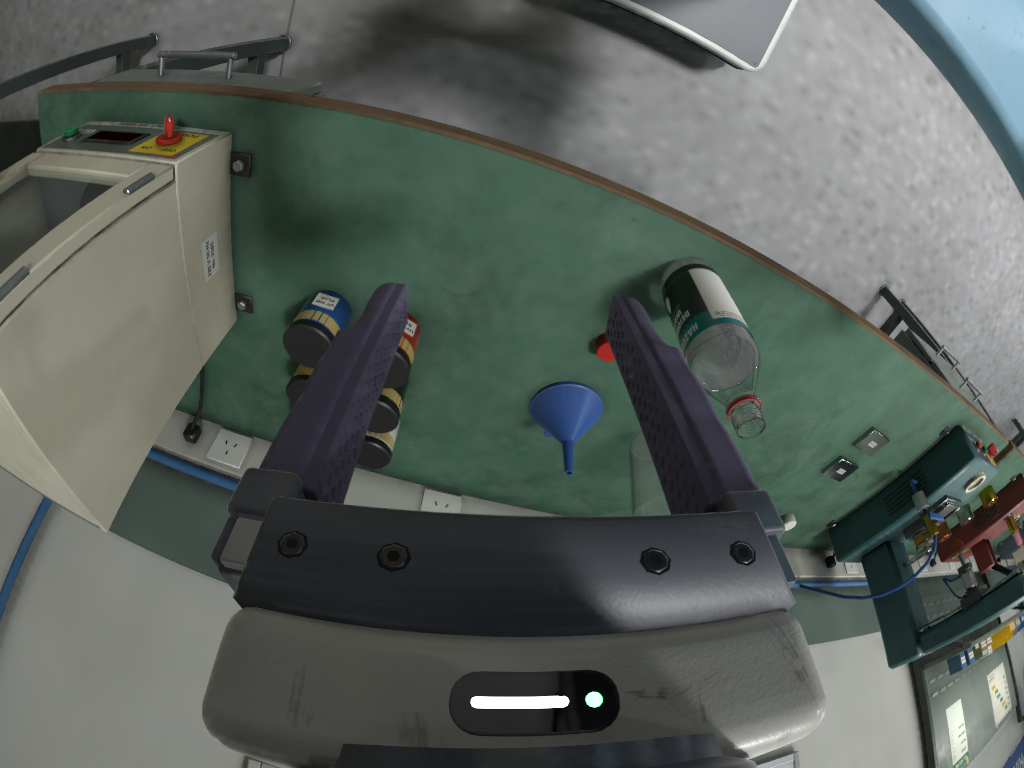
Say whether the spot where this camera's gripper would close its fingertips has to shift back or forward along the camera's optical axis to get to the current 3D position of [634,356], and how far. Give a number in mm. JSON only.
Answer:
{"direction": "back", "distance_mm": 31}

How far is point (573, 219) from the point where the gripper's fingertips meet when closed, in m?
0.356

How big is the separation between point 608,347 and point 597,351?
0.052 ft

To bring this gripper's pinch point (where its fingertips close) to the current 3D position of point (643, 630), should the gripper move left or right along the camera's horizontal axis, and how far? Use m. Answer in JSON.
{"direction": "right", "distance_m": 0.018}

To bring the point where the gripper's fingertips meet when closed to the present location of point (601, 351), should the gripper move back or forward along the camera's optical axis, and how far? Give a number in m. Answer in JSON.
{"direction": "forward", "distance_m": 0.418}

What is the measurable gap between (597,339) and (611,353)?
2.7 centimetres

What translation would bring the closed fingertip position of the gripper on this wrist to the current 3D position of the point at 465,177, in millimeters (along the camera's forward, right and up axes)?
(282, -50, 197)

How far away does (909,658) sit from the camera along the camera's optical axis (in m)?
0.630

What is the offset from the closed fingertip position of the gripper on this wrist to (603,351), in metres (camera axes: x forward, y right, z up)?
(0.417, 0.123, 0.015)

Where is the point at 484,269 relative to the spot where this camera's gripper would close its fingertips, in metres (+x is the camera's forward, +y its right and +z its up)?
(0.365, -0.032, 0.111)

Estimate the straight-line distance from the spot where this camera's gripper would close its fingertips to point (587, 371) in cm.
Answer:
48.7

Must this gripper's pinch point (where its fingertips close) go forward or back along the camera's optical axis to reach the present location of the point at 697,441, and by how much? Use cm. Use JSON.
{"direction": "back", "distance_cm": 7.0}

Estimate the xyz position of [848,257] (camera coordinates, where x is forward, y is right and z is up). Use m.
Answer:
(1.296, 1.273, 0.479)

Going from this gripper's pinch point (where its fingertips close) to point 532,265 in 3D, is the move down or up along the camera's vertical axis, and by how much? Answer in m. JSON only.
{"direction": "up", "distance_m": 0.114}

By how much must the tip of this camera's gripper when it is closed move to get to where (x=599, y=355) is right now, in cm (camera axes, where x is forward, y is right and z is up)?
(42.2, 11.9, 1.0)

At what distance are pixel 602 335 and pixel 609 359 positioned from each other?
0.034 metres

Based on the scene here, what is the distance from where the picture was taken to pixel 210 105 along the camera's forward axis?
0.367 m

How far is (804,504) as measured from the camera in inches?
35.61

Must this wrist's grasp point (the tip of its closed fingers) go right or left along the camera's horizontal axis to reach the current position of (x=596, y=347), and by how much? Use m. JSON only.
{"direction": "right", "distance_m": 0.115}

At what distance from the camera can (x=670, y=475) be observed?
0.102 m
